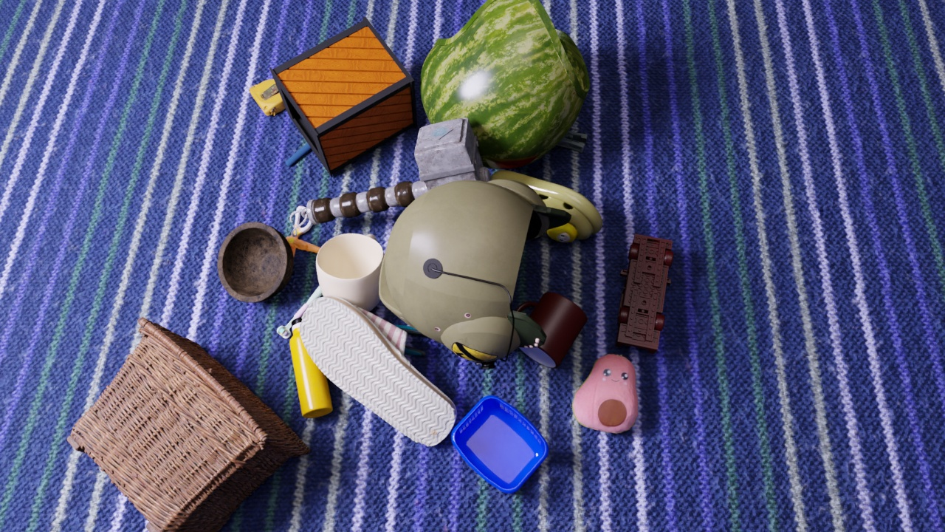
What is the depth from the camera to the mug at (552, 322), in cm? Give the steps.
Opposite edges: (564, 296), (527, 356)
True size parallel to the image plane: about 10.1 cm
Size in pixels = sqrt((564 - 527)^2 + (356 - 296)^2) = 70 px
Focal length: about 680 px
Depth = focal length * true size / size in pixels = 680 * 10.1 / 70 = 98.1 cm
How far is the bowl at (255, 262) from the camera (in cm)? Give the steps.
Opposite edges: (255, 222), (255, 302)
True size parallel to the image plane: about 12.3 cm
Size in pixels = 302 - 222 = 80 px
Depth = focal length * true size / size in pixels = 680 * 12.3 / 80 = 104.5 cm
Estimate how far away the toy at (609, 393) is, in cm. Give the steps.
Opposite edges: (607, 354), (607, 432)
True size parallel to the image plane: about 10.9 cm
Size in pixels = 432 - 354 = 78 px
Depth = focal length * true size / size in pixels = 680 * 10.9 / 78 = 95.0 cm
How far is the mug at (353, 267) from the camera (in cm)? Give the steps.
Opposite edges: (355, 233), (355, 306)
True size parallel to the image plane: about 10.8 cm
Size in pixels = 306 - 233 = 73 px
Depth = focal length * true size / size in pixels = 680 * 10.8 / 73 = 100.6 cm
